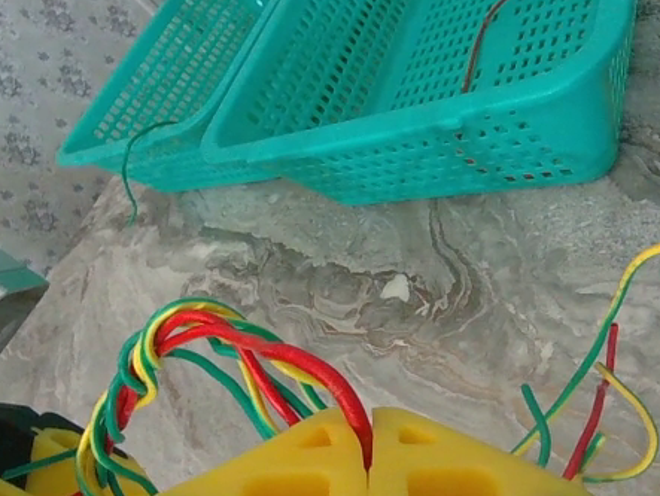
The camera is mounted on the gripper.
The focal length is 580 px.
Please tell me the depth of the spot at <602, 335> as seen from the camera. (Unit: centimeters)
about 25.6 centimeters

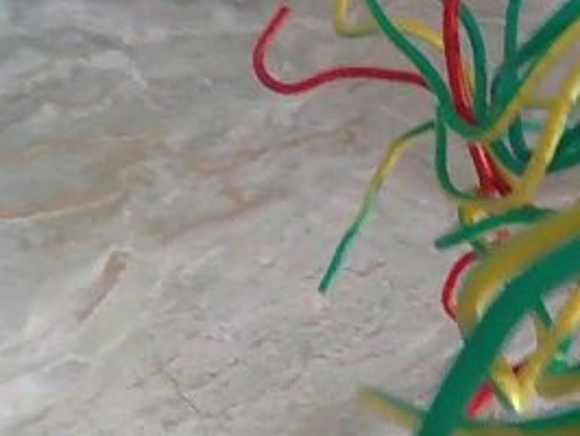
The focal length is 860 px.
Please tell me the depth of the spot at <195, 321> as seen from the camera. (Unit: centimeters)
about 26.8 centimeters

